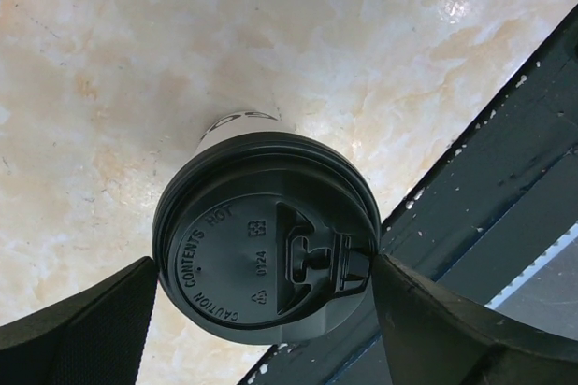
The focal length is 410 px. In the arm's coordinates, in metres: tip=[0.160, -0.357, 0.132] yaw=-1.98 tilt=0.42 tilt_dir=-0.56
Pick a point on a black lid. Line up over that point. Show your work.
Black lid: pixel (267, 231)
Spot straight below the gripper: (263, 262)
Offset right in the picture ≈ 0.002 m
Offset up in the picture ≈ 0.013 m
Picture right, in the arm's axes = (cos(yaw), sin(yaw)) = (cos(-1.98), sin(-1.98)) = (-0.398, -0.917)
Picture up, in the arm's axes = (-sin(yaw), cos(yaw)) = (0.917, -0.398)
Move = offset right × picture right + offset up × picture up = 0.002 × (-0.398, -0.917) + 0.013 × (0.917, -0.398) = (0.011, -0.007) m
New position = tip + move = (0.160, -0.357) + (0.011, -0.007) = (0.171, -0.364) m
Distance to move = √(0.011² + (-0.007)²) = 0.013 m
Lined up before the move (within 0.02 m)? 0.013 < 0.02, so yes
